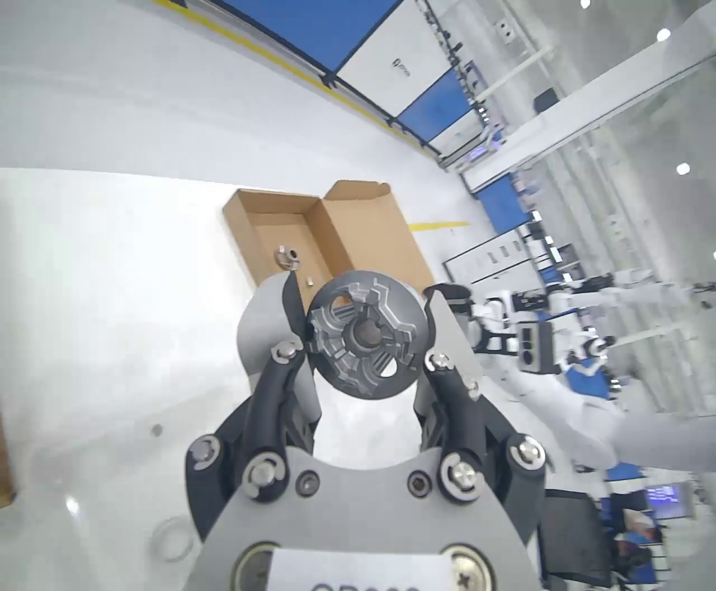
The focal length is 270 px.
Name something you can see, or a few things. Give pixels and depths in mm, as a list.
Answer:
- grey metal hub [364,340]: 119 mm

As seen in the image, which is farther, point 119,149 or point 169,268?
point 119,149

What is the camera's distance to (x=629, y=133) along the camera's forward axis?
3.260m

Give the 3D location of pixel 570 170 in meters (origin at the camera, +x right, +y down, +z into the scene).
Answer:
(3.258, -1.903, 3.815)

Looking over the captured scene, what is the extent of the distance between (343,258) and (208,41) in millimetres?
1882

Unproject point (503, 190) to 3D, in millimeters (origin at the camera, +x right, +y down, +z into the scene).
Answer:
(2573, -1844, 4508)

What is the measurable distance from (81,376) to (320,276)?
0.430 meters

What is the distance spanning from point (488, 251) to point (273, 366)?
2853 mm

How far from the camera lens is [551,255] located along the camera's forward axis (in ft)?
8.948

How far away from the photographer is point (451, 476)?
2.38 inches

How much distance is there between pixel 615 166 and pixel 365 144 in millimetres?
3706

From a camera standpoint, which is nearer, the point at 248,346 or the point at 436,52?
the point at 248,346

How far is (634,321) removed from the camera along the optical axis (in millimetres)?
3663

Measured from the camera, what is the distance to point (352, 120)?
8.238ft

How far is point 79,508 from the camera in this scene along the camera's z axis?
0.233m

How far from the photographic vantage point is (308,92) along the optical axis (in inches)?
83.25

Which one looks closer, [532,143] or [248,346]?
[248,346]

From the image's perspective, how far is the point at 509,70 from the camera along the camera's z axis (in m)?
3.608
